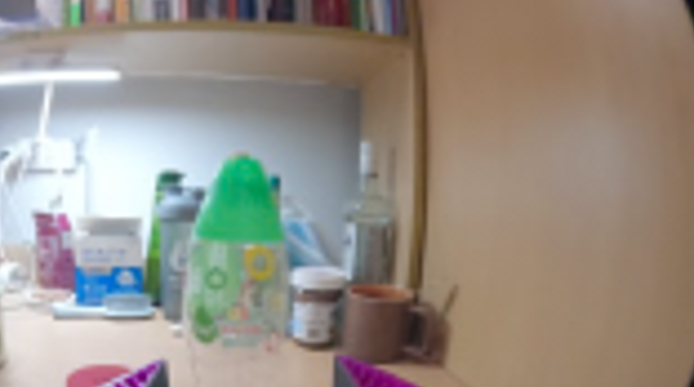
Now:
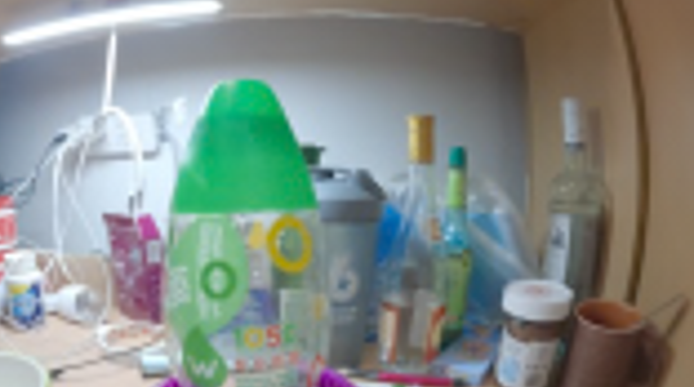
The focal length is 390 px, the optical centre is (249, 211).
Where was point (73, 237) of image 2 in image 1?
[9, 230]
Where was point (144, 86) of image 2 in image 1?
[68, 119]
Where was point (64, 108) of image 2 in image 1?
[7, 130]
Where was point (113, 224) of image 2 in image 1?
[39, 219]
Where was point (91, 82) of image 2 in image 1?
[28, 112]
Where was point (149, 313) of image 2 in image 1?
[60, 284]
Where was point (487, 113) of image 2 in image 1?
[331, 150]
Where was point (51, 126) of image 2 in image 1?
out of view
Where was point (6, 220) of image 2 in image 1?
out of view
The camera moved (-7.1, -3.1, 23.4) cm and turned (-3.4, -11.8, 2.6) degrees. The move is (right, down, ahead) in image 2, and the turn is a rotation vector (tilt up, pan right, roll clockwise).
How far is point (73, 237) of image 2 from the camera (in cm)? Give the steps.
Same point in image 1: (9, 230)
Lens distortion: too large to triangulate
Estimated depth ≈ 71.5 cm
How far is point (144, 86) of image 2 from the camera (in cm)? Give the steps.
Same point in image 1: (68, 119)
Lens distortion: too large to triangulate
Estimated depth ≈ 70.3 cm
